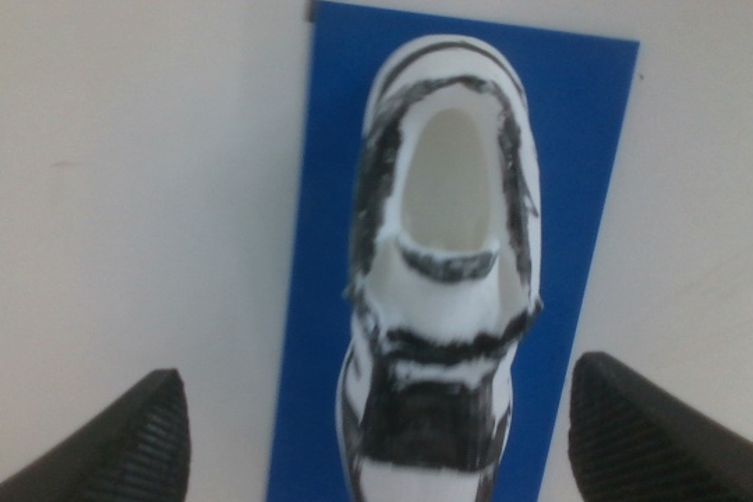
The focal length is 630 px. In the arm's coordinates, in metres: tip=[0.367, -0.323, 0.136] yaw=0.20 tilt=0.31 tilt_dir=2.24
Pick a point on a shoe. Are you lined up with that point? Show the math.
Shoe: pixel (439, 251)
Going straight down, the gripper lands at: (403, 359)
Offset right in the image ≈ 0.010 m
Offset up in the image ≈ 0.025 m
Image right, in the arm's axes = (cos(yaw), sin(yaw)) = (cos(0.20), sin(0.20)) = (0.980, 0.199)
Image up, in the arm's axes = (-sin(yaw), cos(yaw)) = (-0.199, 0.980)
Move = offset right · image right + offset up · image up = 0.010 · (0.980, 0.199) + 0.025 · (-0.199, 0.980) = (0.005, 0.026) m
New position = tip + move = (0.367, -0.323) + (0.005, 0.026) = (0.372, -0.297) m
Distance to move = √(0.005² + 0.026²) = 0.026 m
Lined up (within 0.02 m)? 0.026 ≥ 0.02, so no
